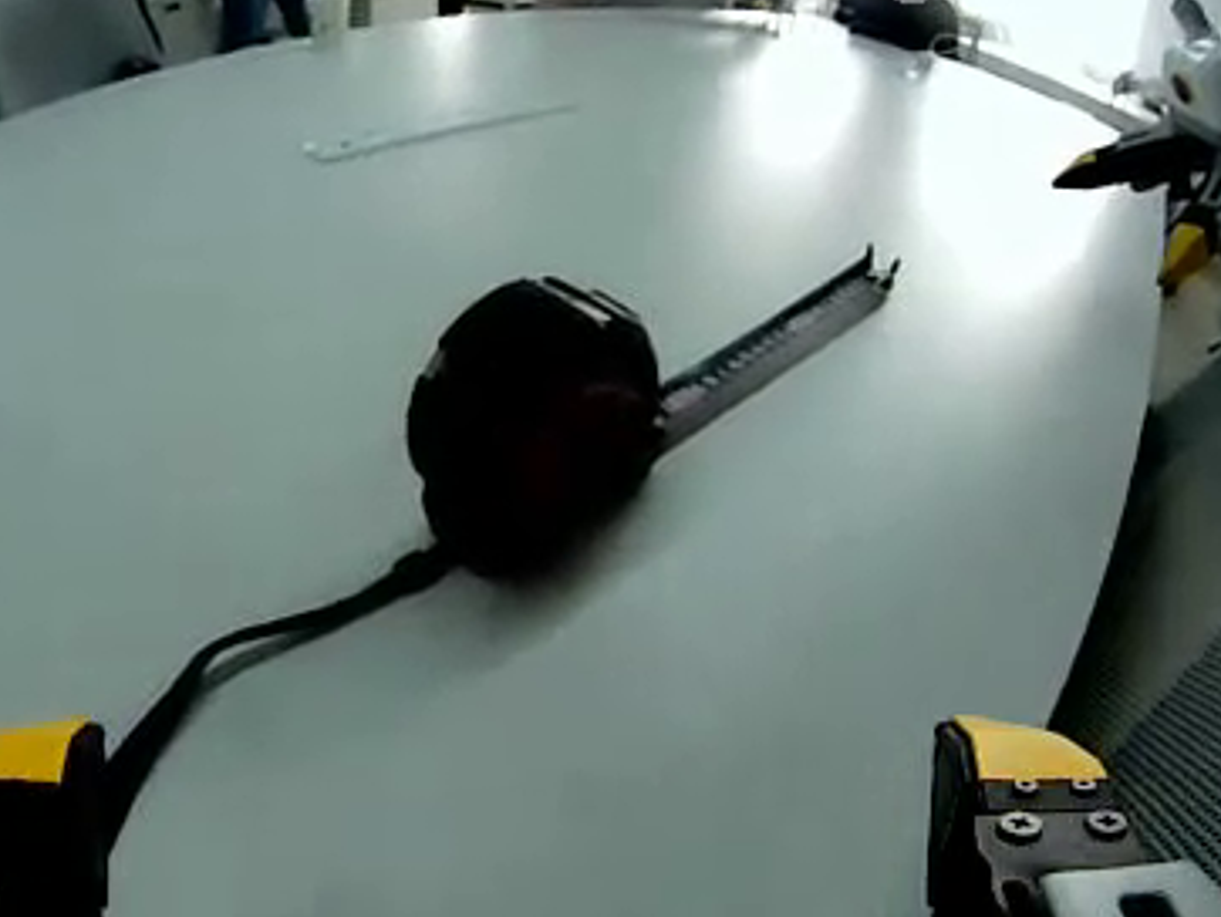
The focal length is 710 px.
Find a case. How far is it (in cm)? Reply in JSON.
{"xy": [527, 416], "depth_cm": 20.6}
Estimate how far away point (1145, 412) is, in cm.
35.8
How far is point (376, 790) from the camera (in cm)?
18.2
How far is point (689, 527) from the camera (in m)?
0.271
